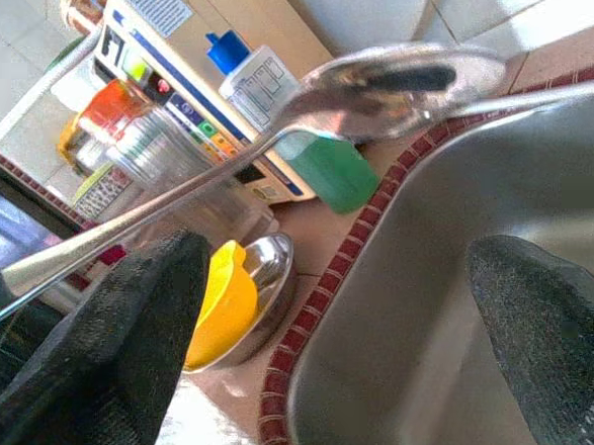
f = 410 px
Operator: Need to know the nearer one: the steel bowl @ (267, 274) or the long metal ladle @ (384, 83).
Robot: the long metal ladle
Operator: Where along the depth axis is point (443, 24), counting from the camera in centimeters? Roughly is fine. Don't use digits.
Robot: forty centimetres
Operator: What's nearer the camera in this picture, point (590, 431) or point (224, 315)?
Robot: point (590, 431)
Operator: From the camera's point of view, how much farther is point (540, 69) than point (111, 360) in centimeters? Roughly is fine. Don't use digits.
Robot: twenty-eight centimetres
